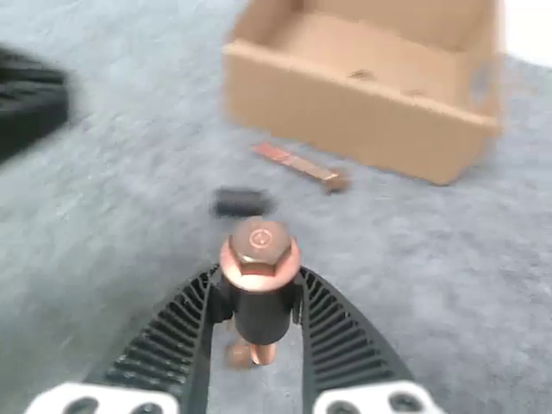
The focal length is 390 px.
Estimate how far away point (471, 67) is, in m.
0.346
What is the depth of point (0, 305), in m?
0.221
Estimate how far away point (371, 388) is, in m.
0.076
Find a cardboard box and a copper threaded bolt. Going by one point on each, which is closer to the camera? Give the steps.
Cardboard box: pixel (380, 77), depth ≈ 36.6 cm
Copper threaded bolt: pixel (334, 178), depth ≈ 28.0 cm
Depths: 28.0 < 36.6
Closer: copper threaded bolt
